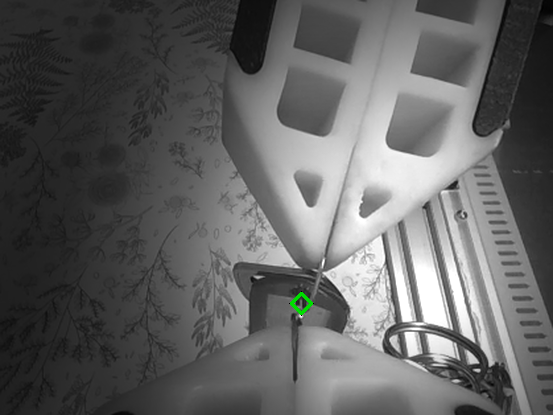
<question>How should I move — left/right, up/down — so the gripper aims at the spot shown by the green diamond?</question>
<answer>Move 0.002 meters right and 0.003 meters up.</answer>
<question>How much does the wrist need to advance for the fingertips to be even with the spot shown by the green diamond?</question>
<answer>0.009 meters in the pointing direction.</answer>
